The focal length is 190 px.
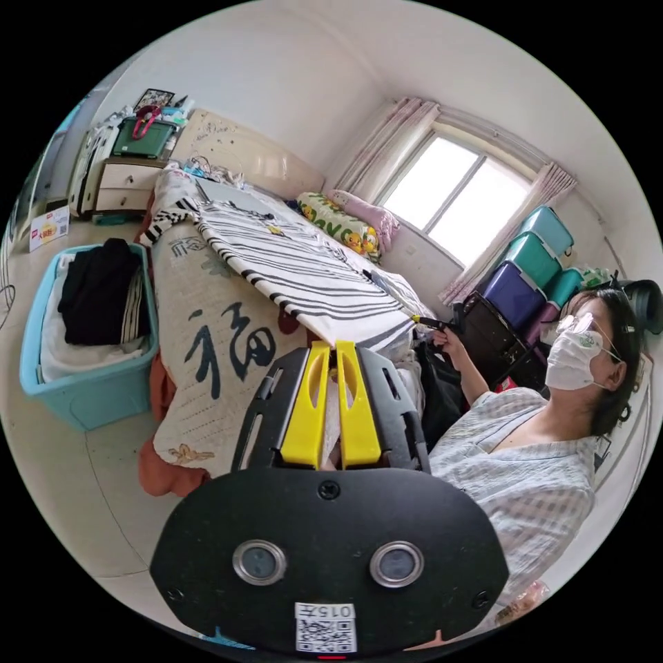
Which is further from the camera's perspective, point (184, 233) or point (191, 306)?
point (184, 233)

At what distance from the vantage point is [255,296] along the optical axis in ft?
1.036

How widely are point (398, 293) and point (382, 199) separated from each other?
114.71 inches

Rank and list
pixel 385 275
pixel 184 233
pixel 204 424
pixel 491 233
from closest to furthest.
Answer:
pixel 204 424 < pixel 184 233 < pixel 385 275 < pixel 491 233

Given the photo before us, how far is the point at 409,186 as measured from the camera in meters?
2.732

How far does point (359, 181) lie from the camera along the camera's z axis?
285.0cm

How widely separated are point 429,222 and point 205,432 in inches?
145.63

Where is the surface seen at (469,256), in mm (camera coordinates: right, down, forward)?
(2135, -1285, 2448)

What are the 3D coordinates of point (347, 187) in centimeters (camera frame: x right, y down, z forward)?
(25.5, -280.0, 295.8)

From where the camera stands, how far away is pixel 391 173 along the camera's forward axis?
2.658 metres

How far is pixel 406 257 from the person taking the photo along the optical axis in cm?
282.2

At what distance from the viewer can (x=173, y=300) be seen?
274 millimetres

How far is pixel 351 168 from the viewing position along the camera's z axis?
2.812 m

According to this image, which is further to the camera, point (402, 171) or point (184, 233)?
point (402, 171)

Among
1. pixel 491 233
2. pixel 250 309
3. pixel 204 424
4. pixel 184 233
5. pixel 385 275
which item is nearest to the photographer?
pixel 204 424

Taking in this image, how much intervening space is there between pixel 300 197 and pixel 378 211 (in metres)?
1.296

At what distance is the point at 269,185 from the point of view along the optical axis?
260.5 centimetres

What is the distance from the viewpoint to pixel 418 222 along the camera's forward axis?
2834 mm

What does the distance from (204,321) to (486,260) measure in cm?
297.4

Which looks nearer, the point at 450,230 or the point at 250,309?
the point at 250,309

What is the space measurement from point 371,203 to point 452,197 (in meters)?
1.441

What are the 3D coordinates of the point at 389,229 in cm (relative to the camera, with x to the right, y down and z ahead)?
(80.4, -158.4, 250.6)

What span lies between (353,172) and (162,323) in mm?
3999
